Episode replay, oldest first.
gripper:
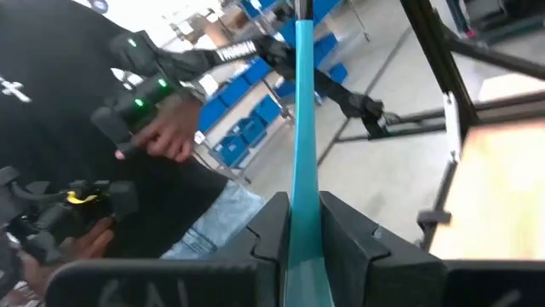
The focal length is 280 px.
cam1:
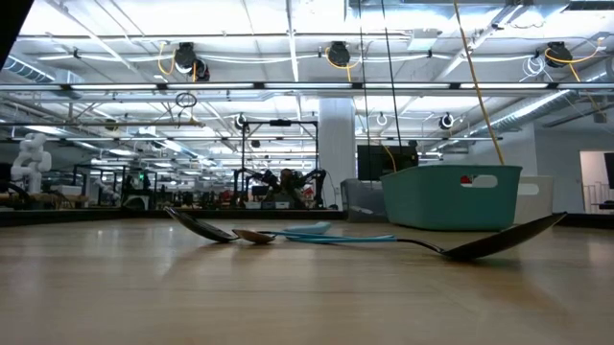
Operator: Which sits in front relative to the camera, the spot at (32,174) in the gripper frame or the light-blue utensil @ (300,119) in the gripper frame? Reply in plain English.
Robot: The light-blue utensil @ (300,119) in the gripper frame is nearer the lens.
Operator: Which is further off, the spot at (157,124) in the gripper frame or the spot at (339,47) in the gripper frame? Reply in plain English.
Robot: That's the spot at (339,47) in the gripper frame.
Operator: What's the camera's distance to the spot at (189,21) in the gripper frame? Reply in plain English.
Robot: I'd estimate 3.68 m.
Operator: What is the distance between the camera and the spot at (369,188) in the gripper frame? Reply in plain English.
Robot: Its depth is about 2.14 m.
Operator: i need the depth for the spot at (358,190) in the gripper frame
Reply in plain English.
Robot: I'd estimate 2.22 m.
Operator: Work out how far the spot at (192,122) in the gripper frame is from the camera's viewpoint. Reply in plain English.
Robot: Around 0.60 m.
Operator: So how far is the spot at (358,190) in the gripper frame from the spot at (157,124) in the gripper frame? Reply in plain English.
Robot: Roughly 1.93 m in a straight line.
